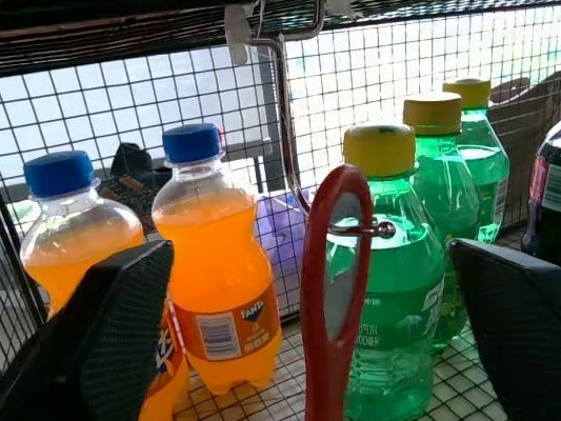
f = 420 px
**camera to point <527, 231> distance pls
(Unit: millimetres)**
about 339 millimetres

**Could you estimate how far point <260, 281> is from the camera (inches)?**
about 9.6 inches

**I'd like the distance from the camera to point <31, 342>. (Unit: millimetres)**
about 61 millimetres

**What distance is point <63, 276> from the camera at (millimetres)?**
about 199 millimetres

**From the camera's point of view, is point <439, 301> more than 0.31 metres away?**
no

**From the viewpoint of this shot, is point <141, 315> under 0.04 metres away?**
no

